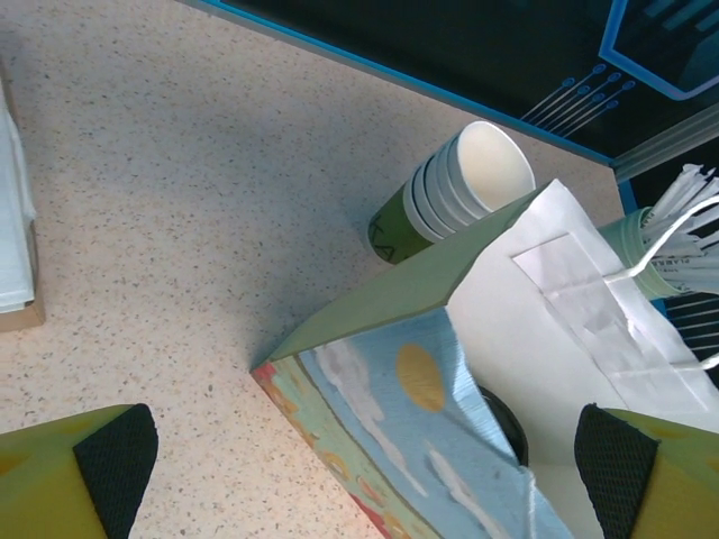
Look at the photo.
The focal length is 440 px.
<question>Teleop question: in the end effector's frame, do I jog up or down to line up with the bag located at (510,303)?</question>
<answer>It's down.</answer>
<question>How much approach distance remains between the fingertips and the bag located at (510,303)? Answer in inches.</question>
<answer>The bag is 6.9 inches ahead.</answer>
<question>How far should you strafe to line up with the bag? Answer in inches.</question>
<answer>3.6 inches right or so.</answer>
